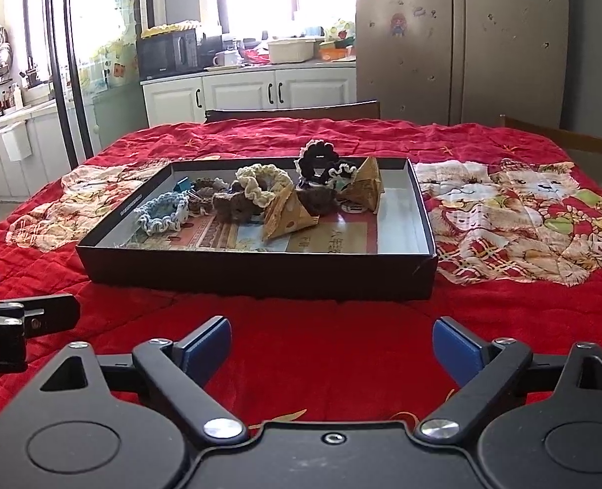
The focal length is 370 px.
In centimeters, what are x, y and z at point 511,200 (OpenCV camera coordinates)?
(25.8, -5.3, 40.1)

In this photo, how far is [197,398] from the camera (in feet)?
0.221

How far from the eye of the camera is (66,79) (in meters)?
1.585

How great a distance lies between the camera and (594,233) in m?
0.318

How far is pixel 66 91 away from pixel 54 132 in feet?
2.398

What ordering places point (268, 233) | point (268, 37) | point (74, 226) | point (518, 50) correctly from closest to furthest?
point (268, 233) < point (74, 226) < point (518, 50) < point (268, 37)

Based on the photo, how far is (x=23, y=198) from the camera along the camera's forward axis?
2665 mm

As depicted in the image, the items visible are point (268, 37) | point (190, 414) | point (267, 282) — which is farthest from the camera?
point (268, 37)

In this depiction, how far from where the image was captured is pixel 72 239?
40.5cm

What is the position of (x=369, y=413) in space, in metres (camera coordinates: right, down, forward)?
(0.038, 0.098, 0.195)

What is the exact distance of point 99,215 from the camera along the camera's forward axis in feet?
1.502

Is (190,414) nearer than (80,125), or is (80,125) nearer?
(190,414)

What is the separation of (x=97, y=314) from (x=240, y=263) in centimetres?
14.3

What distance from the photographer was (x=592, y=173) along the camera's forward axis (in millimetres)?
495

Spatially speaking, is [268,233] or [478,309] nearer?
[478,309]

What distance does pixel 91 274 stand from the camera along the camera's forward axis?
32.0cm

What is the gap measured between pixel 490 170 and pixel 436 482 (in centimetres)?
51.7

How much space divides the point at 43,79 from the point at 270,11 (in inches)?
93.33

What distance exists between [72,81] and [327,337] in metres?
2.088

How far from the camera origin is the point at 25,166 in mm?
2447

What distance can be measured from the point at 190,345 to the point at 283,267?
175 millimetres

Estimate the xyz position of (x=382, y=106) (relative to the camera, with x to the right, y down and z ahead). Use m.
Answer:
(0.338, -0.579, 1.455)

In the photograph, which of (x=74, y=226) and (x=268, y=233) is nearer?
(x=268, y=233)
